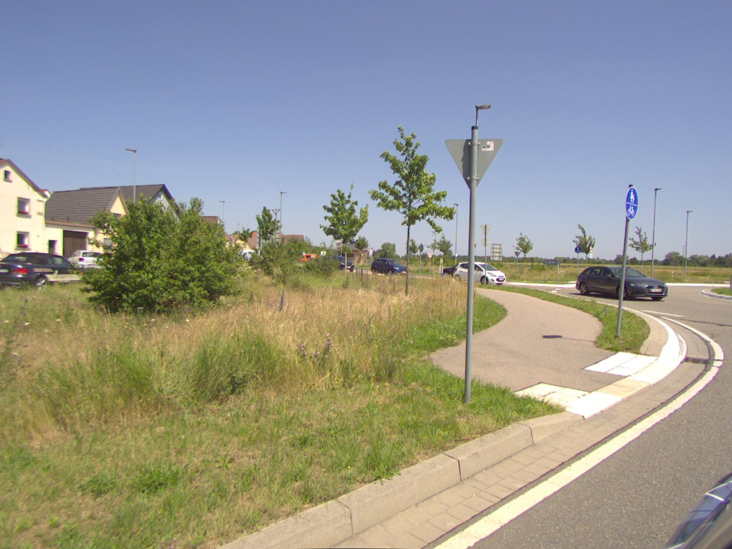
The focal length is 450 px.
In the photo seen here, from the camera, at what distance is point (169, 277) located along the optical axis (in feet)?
31.4

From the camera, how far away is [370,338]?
26.0 ft

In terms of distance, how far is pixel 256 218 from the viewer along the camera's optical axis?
4285 centimetres

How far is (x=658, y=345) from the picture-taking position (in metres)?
7.91

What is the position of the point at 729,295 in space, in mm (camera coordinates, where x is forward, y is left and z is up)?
(20722, -16254, -885)

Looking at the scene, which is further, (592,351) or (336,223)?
(336,223)

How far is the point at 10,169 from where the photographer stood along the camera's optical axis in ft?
117

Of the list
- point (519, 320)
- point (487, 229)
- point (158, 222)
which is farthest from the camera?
point (487, 229)

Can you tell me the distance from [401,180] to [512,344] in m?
9.55

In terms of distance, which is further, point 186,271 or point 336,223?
point 336,223

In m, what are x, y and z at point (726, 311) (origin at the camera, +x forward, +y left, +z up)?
(14.62, -11.37, -1.12)

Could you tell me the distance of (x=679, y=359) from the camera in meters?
7.34

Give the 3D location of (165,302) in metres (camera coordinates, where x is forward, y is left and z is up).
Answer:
(9.04, 4.02, -0.54)

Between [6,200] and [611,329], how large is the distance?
42860 mm

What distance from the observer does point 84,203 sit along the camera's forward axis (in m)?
48.8

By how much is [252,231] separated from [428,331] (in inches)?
2188

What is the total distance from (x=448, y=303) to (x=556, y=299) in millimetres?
7963

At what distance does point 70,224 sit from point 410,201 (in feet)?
129

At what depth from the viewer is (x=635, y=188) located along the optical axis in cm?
889

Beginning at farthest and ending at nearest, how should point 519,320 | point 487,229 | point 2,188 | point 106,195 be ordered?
point 106,195
point 2,188
point 487,229
point 519,320

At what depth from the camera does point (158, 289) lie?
8.70m

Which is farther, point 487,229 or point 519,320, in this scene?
point 487,229

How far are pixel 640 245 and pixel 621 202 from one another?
5433 centimetres
